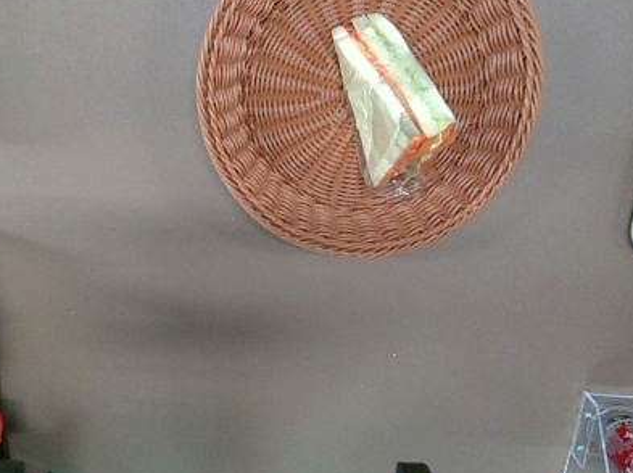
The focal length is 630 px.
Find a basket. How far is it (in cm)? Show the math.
Location: (258, 118)
Endpoints: (197, 79), (541, 79)
Size in pixels = 541 - 197 = 344 px
Physical size ≈ 29.2 cm
Depth = focal length * physical size / size in pixels = 630 * 29.2 / 344 = 53.5 cm
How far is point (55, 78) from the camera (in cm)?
60.1
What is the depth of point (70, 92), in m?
0.60
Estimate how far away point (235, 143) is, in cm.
57.8
